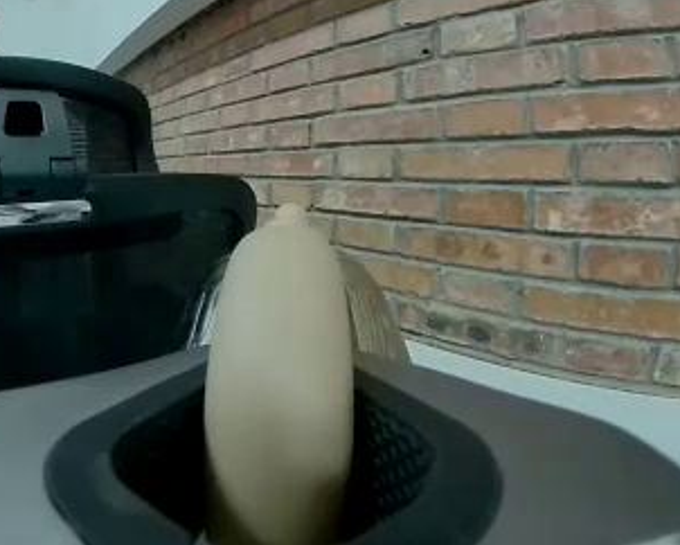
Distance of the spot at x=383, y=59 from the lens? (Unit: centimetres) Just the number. 47.3
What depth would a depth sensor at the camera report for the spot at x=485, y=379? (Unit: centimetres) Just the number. 45.9
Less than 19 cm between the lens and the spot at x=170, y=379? Yes
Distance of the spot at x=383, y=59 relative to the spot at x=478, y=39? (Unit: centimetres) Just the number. 15.3
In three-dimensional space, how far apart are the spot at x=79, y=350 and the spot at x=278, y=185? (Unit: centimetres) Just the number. 47.9
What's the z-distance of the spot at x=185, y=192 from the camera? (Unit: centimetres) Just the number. 30.7
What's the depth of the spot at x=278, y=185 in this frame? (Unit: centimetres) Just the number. 67.3
